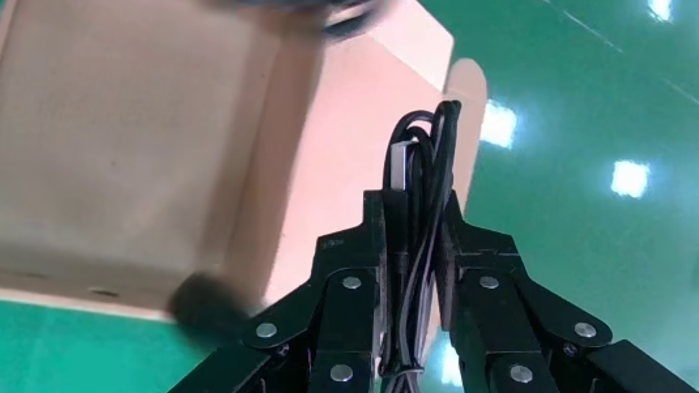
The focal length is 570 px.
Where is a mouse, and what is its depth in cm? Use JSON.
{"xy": [204, 303], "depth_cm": 39.6}
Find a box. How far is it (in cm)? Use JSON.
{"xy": [120, 110], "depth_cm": 35.8}
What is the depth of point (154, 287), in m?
0.375
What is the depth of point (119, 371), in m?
0.369
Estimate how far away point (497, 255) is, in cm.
12.4
